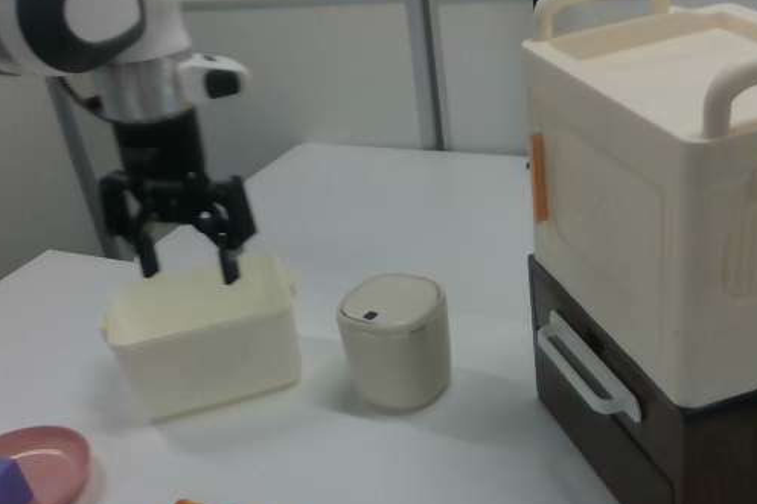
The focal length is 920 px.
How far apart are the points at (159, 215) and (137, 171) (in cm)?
6.0
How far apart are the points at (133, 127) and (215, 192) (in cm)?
9.3
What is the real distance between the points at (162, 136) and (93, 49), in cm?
11.8
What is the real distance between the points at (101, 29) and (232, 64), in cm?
14.3
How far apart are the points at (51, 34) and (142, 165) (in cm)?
16.1
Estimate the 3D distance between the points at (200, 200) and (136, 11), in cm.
18.0
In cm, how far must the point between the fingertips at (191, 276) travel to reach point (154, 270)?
4.3
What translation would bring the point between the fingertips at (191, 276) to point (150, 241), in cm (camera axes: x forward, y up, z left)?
0.3, 3.5, 4.2
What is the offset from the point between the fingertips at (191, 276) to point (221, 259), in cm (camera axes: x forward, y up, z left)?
-3.7, 1.3, -3.8
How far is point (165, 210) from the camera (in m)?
0.868
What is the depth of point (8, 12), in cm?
66.4
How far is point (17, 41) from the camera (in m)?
0.675
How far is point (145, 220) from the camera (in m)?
0.875
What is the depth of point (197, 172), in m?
0.842
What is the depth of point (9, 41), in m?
0.679
